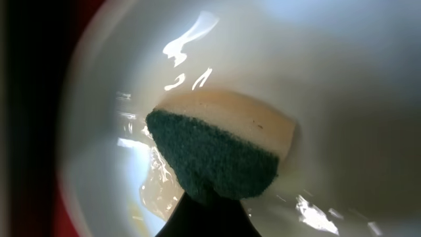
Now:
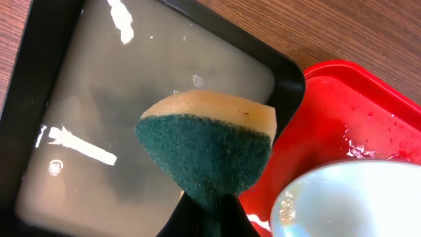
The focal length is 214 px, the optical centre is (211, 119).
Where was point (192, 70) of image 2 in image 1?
out of view
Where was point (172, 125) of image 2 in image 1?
moved
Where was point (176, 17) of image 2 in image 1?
out of view
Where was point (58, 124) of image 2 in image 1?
out of view
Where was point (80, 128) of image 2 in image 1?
out of view
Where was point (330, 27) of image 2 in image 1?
out of view
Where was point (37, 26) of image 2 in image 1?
out of view
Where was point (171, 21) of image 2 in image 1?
out of view
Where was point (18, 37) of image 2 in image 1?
out of view
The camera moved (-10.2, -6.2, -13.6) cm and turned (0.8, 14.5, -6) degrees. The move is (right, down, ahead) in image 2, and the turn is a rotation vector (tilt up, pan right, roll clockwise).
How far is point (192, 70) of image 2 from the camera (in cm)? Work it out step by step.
Same point in image 1: out of view, so can't triangulate
Depth by eye ≈ 18.5 cm
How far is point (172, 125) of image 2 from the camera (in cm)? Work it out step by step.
Same point in image 1: it moved, so can't triangulate
Depth by eye ≈ 7.5 cm
